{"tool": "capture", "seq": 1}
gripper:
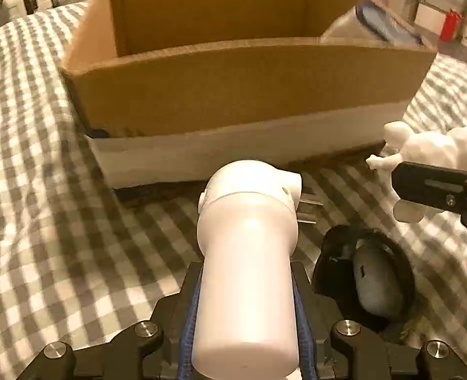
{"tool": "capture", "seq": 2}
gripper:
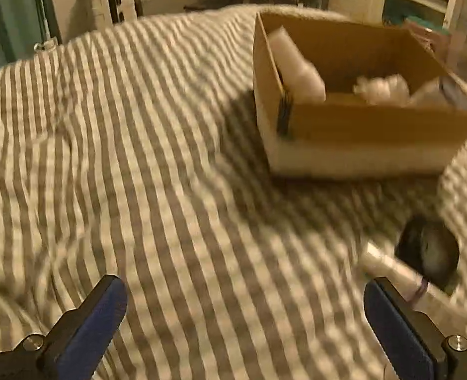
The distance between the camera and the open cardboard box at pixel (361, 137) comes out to 24 cm.
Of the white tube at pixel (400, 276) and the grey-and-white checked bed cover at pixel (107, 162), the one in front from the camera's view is the white tube.
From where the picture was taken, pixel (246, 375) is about 18 cm away.
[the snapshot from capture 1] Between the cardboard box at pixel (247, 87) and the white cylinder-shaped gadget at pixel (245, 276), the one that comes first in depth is the white cylinder-shaped gadget.
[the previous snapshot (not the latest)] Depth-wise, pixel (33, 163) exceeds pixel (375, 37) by 6 cm.
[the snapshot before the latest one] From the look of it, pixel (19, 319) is 13 cm from the camera.
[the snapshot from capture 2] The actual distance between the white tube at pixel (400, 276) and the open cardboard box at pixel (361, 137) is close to 12 cm.
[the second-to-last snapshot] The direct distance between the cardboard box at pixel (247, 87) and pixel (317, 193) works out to 11 cm.
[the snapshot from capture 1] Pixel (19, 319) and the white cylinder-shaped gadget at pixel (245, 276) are 13 cm apart.
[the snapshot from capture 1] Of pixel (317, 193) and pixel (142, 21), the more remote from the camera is pixel (142, 21).
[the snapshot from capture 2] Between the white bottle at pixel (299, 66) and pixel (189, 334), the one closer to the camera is pixel (189, 334).
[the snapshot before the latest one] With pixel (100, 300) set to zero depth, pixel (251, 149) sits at 4 cm.
